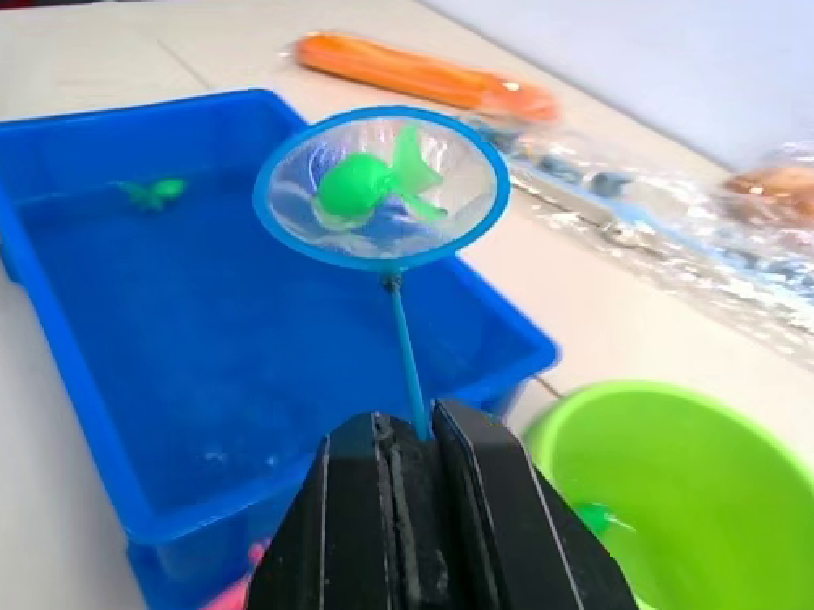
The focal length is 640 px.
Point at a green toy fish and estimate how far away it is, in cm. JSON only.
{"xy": [361, 182], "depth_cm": 19.1}
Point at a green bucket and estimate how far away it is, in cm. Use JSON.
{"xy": [727, 541], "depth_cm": 23.7}
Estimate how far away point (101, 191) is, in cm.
38.4
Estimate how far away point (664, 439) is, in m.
0.251
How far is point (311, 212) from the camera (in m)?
0.190
